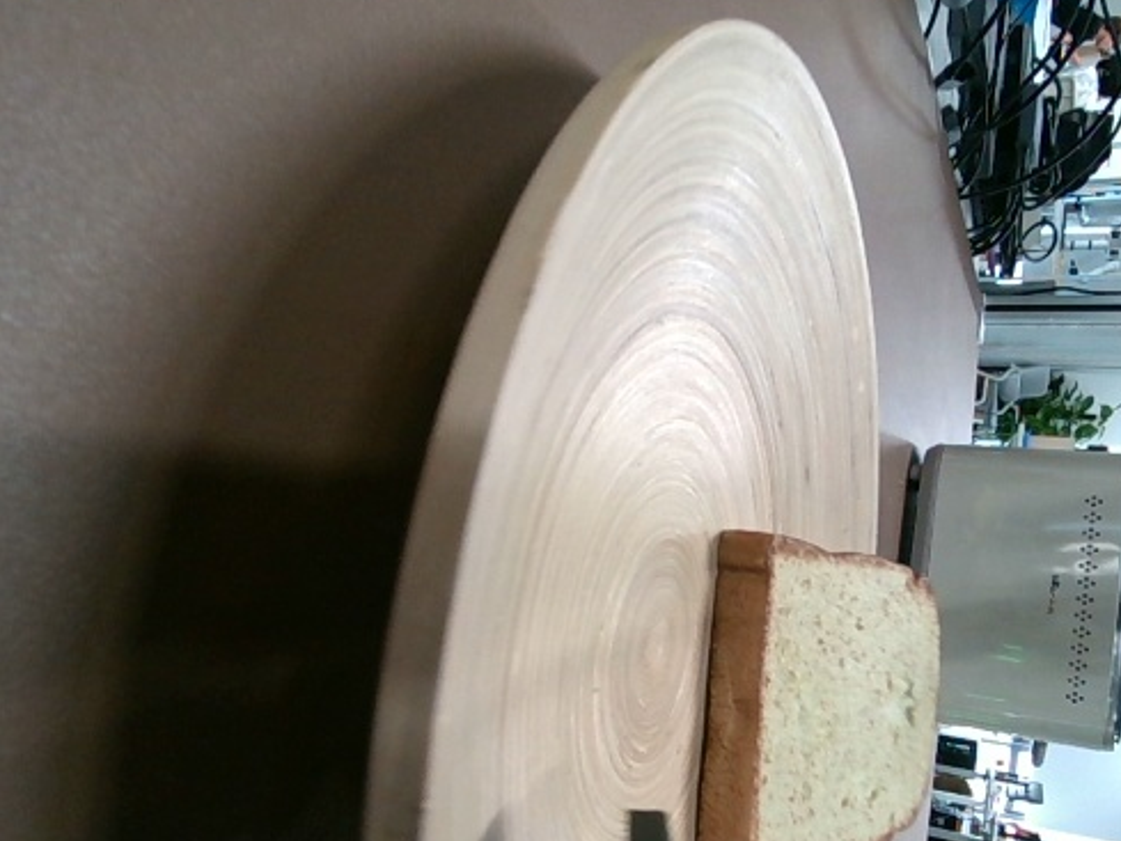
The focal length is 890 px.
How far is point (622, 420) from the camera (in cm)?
19.9
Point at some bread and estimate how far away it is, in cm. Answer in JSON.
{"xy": [847, 697], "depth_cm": 30.6}
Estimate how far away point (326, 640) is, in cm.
14.5
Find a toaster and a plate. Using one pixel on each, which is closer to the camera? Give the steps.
Toaster: pixel (1030, 596), depth ≈ 71.8 cm
Plate: pixel (654, 425), depth ≈ 21.9 cm
Depths: 21.9 < 71.8
Answer: plate
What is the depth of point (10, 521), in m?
0.100
